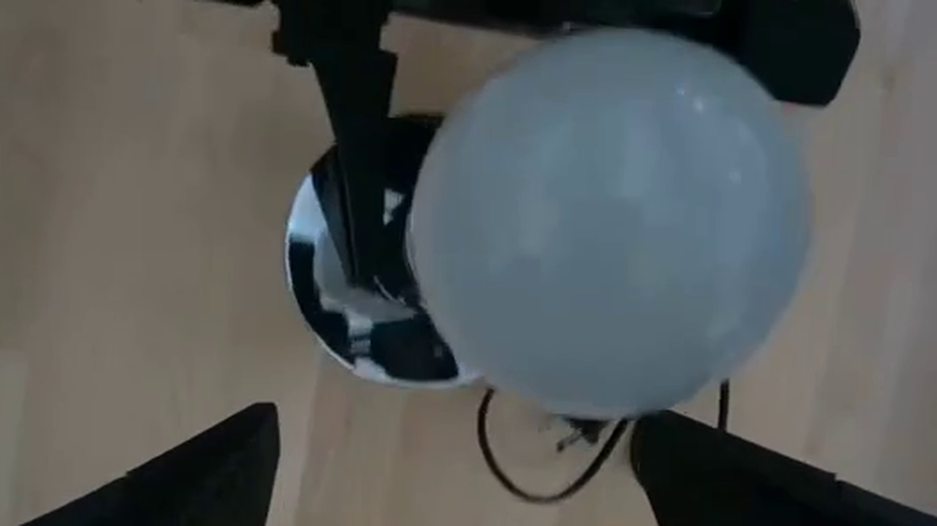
> in gripper frame, up/down to the round globe? I need it in cm.
4.3 centimetres up.
> In this wrist-cam shot, is the round globe on the left or the right side of the fingers?
Right.
